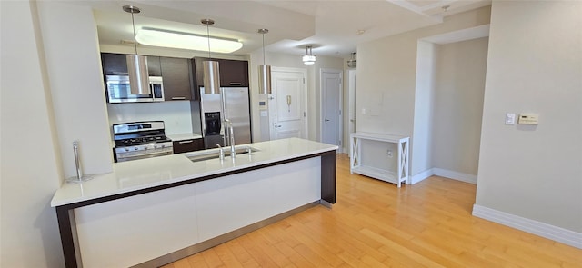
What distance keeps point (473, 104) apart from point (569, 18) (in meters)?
1.80

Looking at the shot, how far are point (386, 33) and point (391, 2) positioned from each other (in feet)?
4.27

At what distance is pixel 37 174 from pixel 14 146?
238mm

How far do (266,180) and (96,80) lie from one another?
1.77 meters

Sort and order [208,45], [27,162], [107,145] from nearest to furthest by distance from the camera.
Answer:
[27,162] < [107,145] < [208,45]

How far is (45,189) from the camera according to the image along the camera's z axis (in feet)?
6.04

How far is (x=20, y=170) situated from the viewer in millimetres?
1739

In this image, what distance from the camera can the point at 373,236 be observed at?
2.57 meters

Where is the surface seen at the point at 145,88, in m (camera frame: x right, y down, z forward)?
(-1.17, -0.37, 2.04)

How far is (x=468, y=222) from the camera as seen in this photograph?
9.27ft

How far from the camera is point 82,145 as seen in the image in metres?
2.11

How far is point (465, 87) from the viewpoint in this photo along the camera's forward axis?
3977mm

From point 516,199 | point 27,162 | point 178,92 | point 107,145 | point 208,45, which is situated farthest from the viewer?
point 178,92

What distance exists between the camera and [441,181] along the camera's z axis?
13.7 ft

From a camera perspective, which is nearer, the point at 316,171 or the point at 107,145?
the point at 107,145

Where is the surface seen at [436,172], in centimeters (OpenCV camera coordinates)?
(255, 67, 446)

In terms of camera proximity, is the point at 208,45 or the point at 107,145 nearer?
the point at 107,145

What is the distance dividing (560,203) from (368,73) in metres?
2.91

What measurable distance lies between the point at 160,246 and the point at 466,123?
4.45m

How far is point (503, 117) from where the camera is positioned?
2680 mm

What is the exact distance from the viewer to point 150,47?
13.3 feet

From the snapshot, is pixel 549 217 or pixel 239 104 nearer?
pixel 549 217

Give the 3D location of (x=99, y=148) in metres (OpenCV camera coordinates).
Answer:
(-1.64, 0.12, 2.18)
